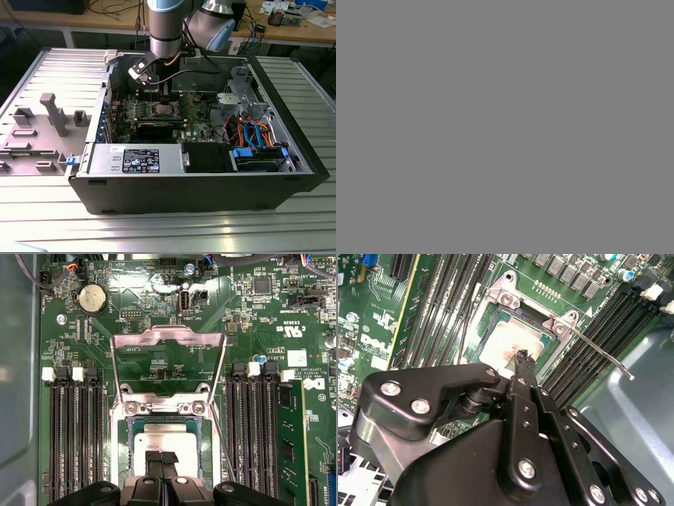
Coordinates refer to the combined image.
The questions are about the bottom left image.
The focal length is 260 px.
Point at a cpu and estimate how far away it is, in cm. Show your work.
Position in the image: (163, 444)
Endpoints: (134, 448), (196, 450)
Size in pixels = √((196 − 134)² + (450 − 448)²) = 62 px
Real size ≈ 4.2 cm
Distance from the camera = focal length × real size ÷ size in pixels = 260 × 4.2 ÷ 62 = 17.6 cm
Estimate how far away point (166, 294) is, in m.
0.189
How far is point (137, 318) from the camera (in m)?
0.189
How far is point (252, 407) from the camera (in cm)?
17.8
